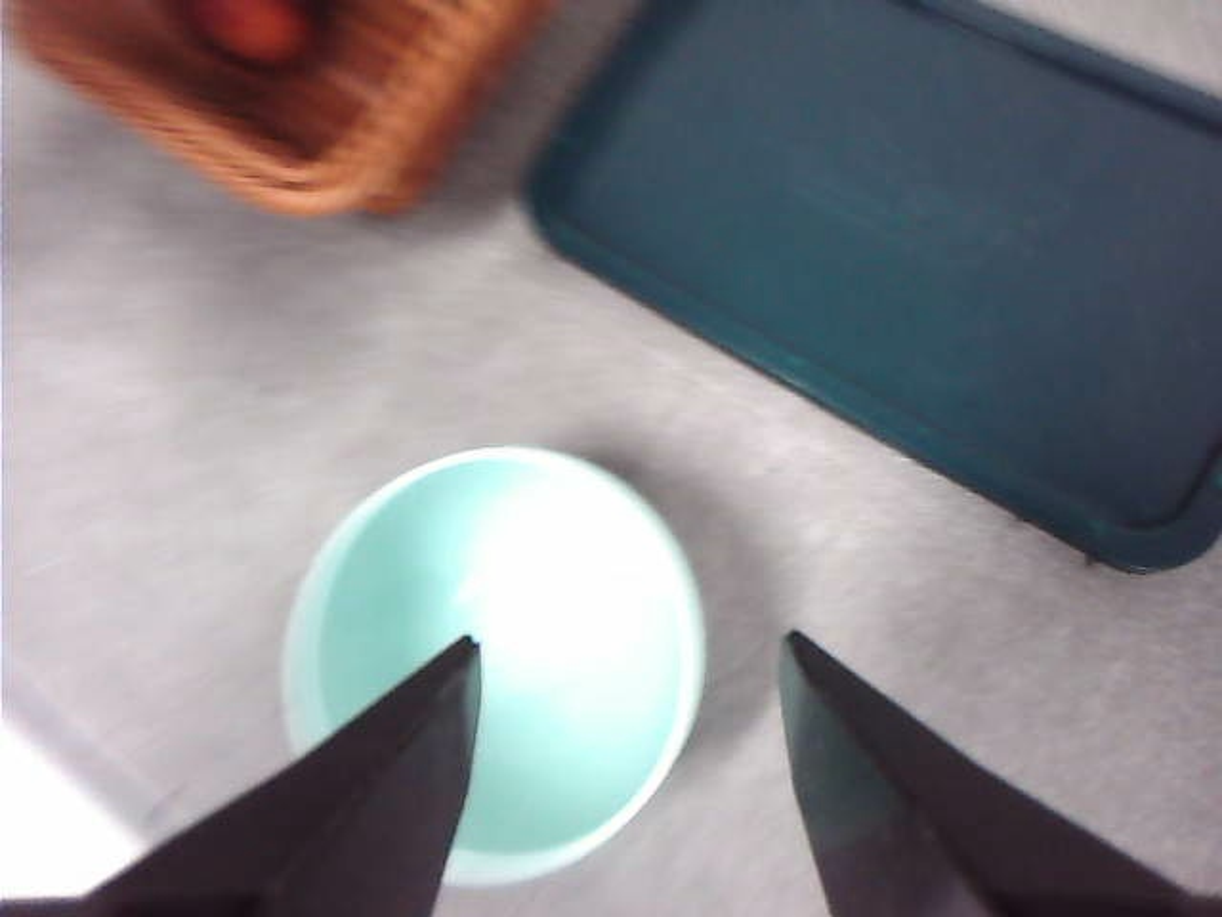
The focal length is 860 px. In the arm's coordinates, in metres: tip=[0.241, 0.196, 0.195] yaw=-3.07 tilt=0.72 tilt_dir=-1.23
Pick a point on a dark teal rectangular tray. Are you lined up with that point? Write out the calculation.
Dark teal rectangular tray: at (936, 211)
Going straight down, the gripper lands at: (743, 707)
Error right in the picture ≈ 0.075 m
Error up in the picture ≈ 0.170 m
Picture right, in the arm's axes = (cos(yaw), sin(yaw)) = (cos(-3.07), sin(-3.07)) = (-0.997, -0.072)
Picture up, in the arm's axes = (-sin(yaw), cos(yaw)) = (0.072, -0.997)
Move = error right × picture right + error up × picture up = 0.075 × (-0.997, -0.072) + 0.170 × (0.072, -0.997) = (-0.063, -0.175) m
Goal = tip + move = (0.241, 0.196) + (-0.063, -0.175) = (0.178, 0.021) m
Length of the move = √((-0.063)² + (-0.175)²) = 0.186 m
Lined up (within 0.02 m)? 0.186 ≥ 0.02, so no
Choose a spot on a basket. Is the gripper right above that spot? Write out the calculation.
Basket: at (298, 134)
Going straight down, the gripper lands at: (743, 707)
Error right in the picture ≈ -0.173 m
Error up in the picture ≈ 0.228 m
Picture right, in the arm's axes = (cos(yaw), sin(yaw)) = (cos(-3.07), sin(-3.07)) = (-0.997, -0.072)
Picture up, in the arm's axes = (-sin(yaw), cos(yaw)) = (0.072, -0.997)
Move = error right × picture right + error up × picture up = -0.173 × (-0.997, -0.072) + 0.228 × (0.072, -0.997) = (0.189, -0.215) m
Goal = tip + move = (0.241, 0.196) + (0.189, -0.215) = (0.430, -0.019) m
Length of the move = √(0.189² + (-0.215)²) = 0.286 m
Lined up (within 0.02 m)? 0.286 ≥ 0.02, so no
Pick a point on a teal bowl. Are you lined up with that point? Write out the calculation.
Teal bowl: at (527, 553)
Going straight down, the gripper lands at: (743, 707)
Error right in the picture ≈ -0.074 m
Error up in the picture ≈ 0.053 m
Picture right, in the arm's axes = (cos(yaw), sin(yaw)) = (cos(-3.07), sin(-3.07)) = (-0.997, -0.072)
Picture up, in the arm's axes = (-sin(yaw), cos(yaw)) = (0.072, -0.997)
Move = error right × picture right + error up × picture up = -0.074 × (-0.997, -0.072) + 0.053 × (0.072, -0.997) = (0.078, -0.048) m
Goal = tip + move = (0.241, 0.196) + (0.078, -0.048) = (0.319, 0.148) m
Length of the move = √(0.078² + (-0.048)²) = 0.092 m
Lined up (within 0.02 m)? 0.092 ≥ 0.02, so no
